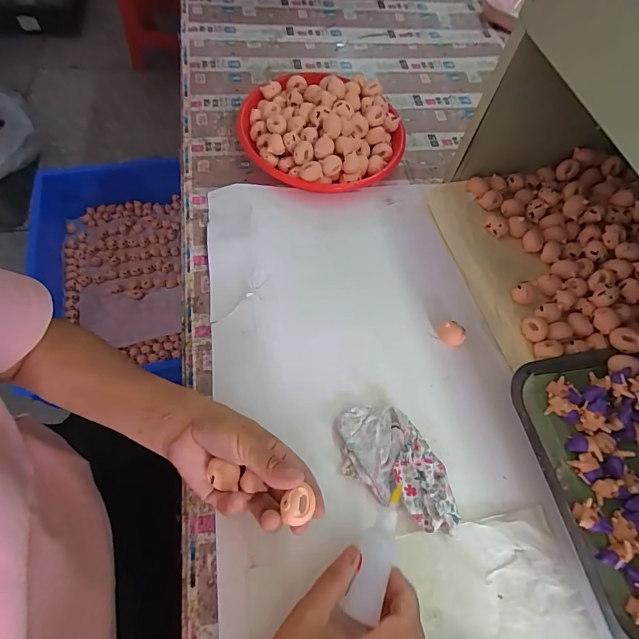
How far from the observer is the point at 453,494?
1.239ft

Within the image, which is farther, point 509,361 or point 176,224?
point 176,224

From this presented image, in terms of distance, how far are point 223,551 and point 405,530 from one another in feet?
0.542

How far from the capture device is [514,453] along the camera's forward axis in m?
0.403

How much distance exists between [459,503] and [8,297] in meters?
0.438

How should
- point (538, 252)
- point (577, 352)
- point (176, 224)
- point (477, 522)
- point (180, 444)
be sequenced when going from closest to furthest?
1. point (180, 444)
2. point (477, 522)
3. point (577, 352)
4. point (538, 252)
5. point (176, 224)

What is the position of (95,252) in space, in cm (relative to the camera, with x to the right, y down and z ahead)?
(-63.2, -19.0, 109.6)

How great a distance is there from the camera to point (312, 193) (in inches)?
21.00

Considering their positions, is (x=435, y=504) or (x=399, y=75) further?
(x=399, y=75)

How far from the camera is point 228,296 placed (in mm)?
448

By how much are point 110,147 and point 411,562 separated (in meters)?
1.912

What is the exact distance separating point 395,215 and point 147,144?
158.1 cm

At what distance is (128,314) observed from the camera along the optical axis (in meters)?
1.044

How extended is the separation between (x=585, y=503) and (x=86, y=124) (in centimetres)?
207.5

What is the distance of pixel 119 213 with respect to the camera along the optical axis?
116.4 cm

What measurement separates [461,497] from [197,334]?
0.321 meters

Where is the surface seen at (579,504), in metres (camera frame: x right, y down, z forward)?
(0.244, 0.174, 0.366)

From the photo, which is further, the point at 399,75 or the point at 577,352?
the point at 399,75

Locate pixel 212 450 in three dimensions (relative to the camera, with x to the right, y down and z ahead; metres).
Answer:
(-0.087, 0.107, 0.318)

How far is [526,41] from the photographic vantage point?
391 millimetres

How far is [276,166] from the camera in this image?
1.754ft

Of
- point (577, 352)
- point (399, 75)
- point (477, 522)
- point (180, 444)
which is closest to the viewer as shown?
point (180, 444)

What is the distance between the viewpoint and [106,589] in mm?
355
